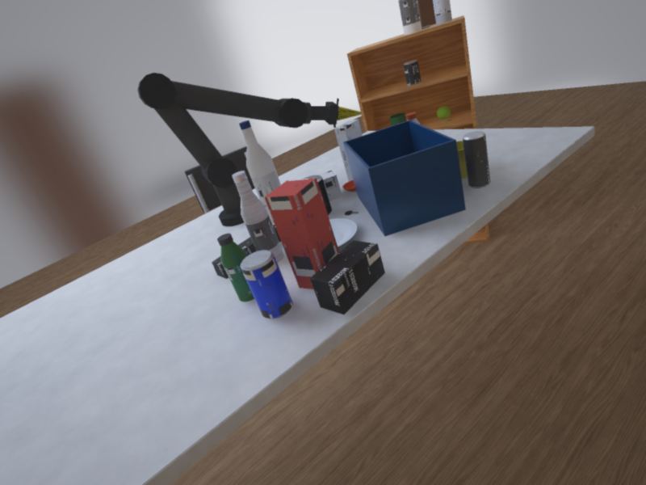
Quick sanity check: the can at (476,159) more than 40 cm out from the camera? Answer: yes
Would you say the spot at (290,234) is behind the bottle at (257,218), depth-wise, from the camera's view? Answer: no
Estimate depth: the spot at (257,295). In cm, please. Answer: 74.4
